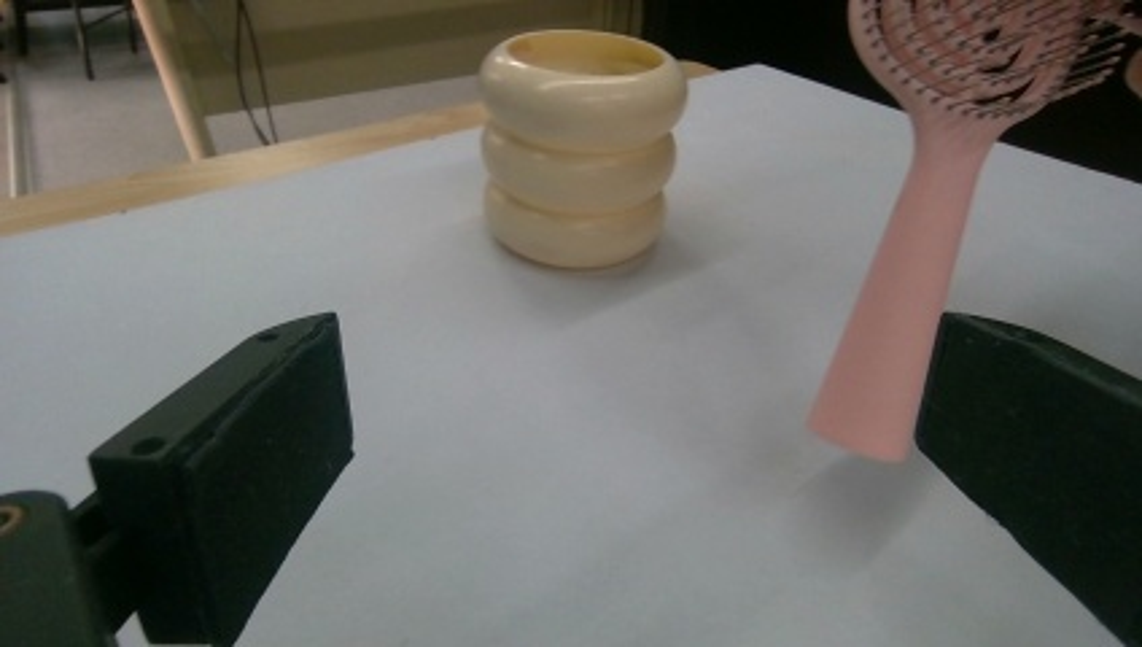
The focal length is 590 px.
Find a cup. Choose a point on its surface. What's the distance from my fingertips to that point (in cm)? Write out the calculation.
Where the fingertips would meet: pixel (623, 334), depth ≈ 11.2 cm
Cup: pixel (580, 149), depth ≈ 27.0 cm
Ahead = object depth - fingertip depth = 27.0 - 11.2 = 15.8 cm
Right of the fingertips ≈ -0.6 cm
Down from the fingertips ≈ -8.2 cm
Total distance = √(ahead² + right² + down²) = √(15.8² + (-0.6)² + (-8.2)²) = 17.8 cm
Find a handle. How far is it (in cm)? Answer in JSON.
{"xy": [900, 295], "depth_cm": 18.3}
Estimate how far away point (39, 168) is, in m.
1.821
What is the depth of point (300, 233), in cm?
33.1
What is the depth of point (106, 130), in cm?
204.7
